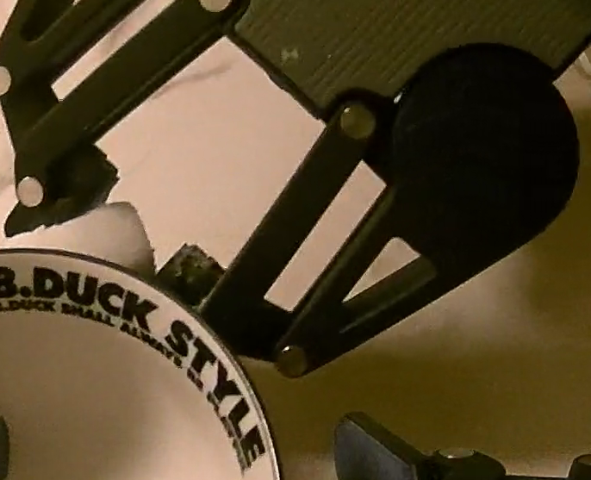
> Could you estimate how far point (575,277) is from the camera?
Somewhere near 0.23 metres.
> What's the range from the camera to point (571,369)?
Looks like 0.21 metres.
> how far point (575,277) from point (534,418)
Roughly 0.06 metres.
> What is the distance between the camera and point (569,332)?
0.22 metres or so.
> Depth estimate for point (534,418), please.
Looks like 0.20 metres.
